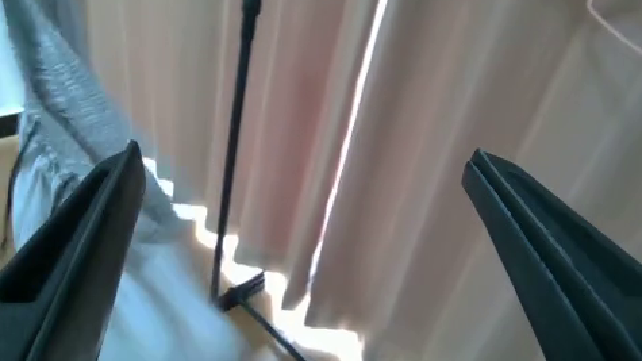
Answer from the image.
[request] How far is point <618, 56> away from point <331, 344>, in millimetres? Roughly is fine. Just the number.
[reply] 875
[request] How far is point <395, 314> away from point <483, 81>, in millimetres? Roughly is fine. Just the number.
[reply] 536
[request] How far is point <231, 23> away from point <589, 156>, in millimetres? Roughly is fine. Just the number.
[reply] 752
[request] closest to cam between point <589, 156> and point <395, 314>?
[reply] point <589, 156>
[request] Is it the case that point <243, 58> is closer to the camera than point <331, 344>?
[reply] yes
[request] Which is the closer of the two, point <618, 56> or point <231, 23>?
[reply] point <618, 56>
